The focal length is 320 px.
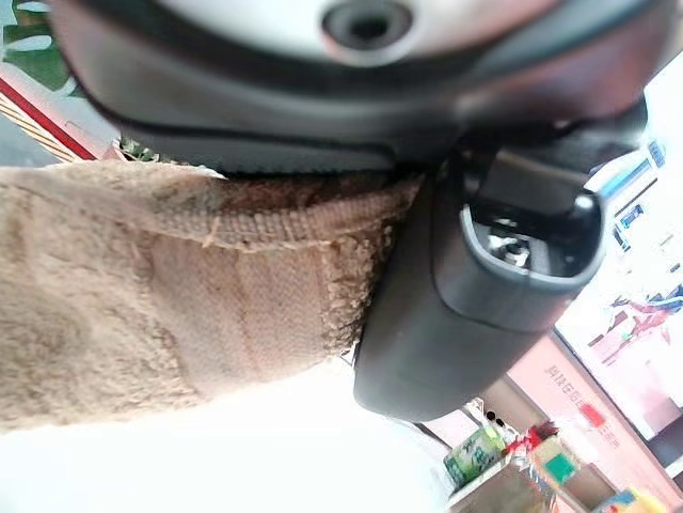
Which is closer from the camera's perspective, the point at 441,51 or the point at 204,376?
the point at 441,51

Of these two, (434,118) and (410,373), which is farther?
(410,373)

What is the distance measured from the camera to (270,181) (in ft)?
0.235

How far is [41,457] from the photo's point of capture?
0.160 m

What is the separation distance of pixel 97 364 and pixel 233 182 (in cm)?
7.2

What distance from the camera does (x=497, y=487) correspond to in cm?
40.2

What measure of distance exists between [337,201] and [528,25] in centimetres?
4.1

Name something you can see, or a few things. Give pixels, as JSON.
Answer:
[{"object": "tan terry cloth", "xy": [160, 311]}]

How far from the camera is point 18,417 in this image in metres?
0.100

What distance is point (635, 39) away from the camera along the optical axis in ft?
0.135

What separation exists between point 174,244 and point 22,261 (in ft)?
0.166

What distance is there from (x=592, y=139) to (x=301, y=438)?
0.336m

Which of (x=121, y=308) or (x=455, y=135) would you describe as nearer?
(x=455, y=135)

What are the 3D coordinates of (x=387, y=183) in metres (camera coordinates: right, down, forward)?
(0.006, -0.019, 0.069)

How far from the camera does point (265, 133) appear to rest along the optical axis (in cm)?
5.5

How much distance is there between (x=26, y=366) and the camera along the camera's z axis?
9.5 cm

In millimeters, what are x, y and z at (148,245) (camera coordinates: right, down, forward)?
(-53, -7, 82)

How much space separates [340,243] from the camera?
7.3 cm
